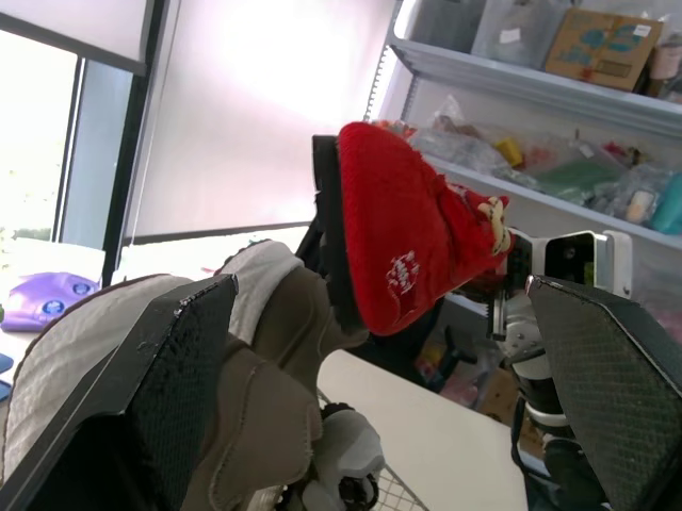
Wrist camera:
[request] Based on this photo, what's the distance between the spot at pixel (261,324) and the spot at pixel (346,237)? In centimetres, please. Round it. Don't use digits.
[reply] Seventeen centimetres
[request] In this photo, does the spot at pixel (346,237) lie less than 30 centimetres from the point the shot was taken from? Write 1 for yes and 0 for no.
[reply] 1
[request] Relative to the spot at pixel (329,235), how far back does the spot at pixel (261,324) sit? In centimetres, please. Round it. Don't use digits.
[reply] Fifteen centimetres
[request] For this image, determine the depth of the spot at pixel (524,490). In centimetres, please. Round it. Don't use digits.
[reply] Sixty-two centimetres
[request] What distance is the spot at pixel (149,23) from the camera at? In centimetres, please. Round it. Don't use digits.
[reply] Ninety-five centimetres
